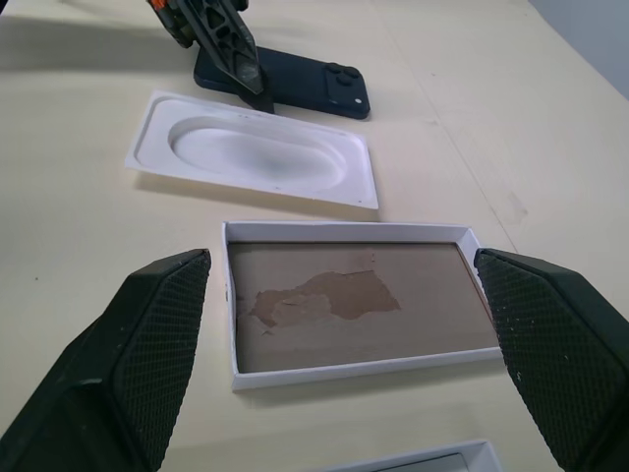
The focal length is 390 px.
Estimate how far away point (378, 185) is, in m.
0.305
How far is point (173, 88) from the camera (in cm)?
31.2
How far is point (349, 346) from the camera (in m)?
0.213
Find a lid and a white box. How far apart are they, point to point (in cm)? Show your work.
Lid: at (195, 140), depth ~ 28.2 cm
White box: at (237, 231), depth ~ 23.4 cm
Gap across the image ~ 7.8 cm
Depth gap = 28.2 - 23.4 = 4.8 cm
Total distance = sqrt(gap across the image**2 + depth gap**2) = sqrt(7.8**2 + 4.8**2) = 9.2 cm
